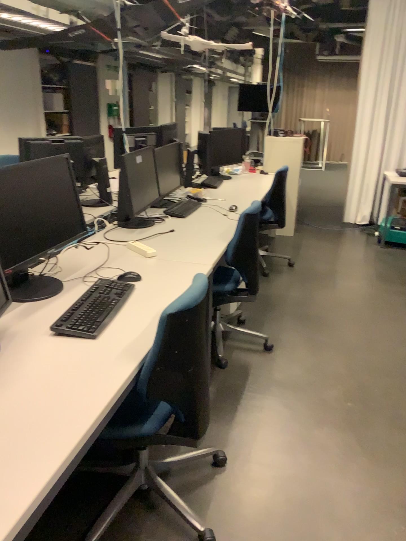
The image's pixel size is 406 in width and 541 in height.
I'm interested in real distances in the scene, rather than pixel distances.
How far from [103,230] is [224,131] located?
2.41 m

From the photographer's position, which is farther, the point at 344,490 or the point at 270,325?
the point at 270,325

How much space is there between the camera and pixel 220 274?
261cm

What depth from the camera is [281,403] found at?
2350 millimetres

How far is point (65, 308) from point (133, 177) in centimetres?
143

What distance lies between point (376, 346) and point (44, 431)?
2.39 metres

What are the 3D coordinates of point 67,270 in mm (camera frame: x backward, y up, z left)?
(-2082, -28, 625)

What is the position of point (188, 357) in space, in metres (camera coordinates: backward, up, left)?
(-1.47, -0.30, 0.05)

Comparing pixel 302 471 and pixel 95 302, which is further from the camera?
pixel 302 471

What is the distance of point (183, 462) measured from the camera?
6.30ft

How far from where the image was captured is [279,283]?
3.90 m

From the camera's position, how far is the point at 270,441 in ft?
6.81

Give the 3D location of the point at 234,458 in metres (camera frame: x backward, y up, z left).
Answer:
(-1.98, -0.86, -0.14)

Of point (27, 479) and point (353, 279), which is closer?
point (27, 479)

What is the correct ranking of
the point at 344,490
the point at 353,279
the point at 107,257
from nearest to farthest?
the point at 344,490, the point at 107,257, the point at 353,279

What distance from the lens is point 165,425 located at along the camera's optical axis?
1602mm

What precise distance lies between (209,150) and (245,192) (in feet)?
2.81

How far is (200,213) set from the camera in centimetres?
317

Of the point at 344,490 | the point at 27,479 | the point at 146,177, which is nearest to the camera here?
the point at 27,479

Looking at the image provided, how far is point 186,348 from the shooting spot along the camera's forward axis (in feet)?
4.76

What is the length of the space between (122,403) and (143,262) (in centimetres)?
94

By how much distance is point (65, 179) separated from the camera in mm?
1900

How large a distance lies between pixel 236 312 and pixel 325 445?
126cm
